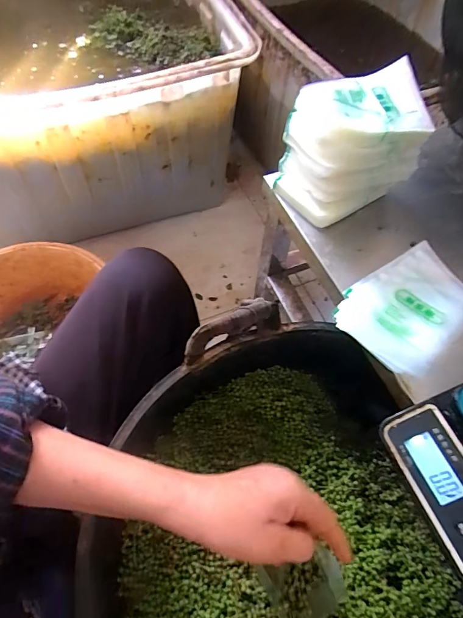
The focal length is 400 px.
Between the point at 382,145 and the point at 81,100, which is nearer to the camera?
the point at 382,145

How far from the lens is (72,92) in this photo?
695 millimetres

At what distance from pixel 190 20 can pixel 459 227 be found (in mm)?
987

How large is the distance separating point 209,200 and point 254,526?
1.017 metres

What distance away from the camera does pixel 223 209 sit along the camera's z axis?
47.59 inches

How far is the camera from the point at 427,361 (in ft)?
1.465

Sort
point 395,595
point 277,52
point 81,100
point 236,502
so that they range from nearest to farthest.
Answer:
point 236,502 < point 395,595 < point 81,100 < point 277,52

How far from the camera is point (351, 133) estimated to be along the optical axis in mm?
449

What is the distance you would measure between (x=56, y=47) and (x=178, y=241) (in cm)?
53.3

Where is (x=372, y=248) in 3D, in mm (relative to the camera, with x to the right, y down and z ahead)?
(198, -84, 558)

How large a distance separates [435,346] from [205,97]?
69.8 centimetres

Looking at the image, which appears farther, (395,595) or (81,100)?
(81,100)

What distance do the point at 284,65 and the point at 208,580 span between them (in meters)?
1.012

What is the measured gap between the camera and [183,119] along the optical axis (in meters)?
0.865

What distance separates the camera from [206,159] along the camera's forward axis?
100.2 centimetres

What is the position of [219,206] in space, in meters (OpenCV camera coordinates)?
(-0.038, -0.315, 1.221)

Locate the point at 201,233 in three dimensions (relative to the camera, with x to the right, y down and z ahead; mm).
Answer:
(-87, -218, 1153)

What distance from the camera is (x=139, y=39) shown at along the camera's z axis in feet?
3.029

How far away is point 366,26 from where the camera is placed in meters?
1.315

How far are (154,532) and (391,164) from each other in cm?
52.9

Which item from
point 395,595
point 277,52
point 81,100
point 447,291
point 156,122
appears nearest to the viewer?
point 395,595

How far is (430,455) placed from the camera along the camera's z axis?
0.388 metres

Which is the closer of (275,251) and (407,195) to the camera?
(407,195)
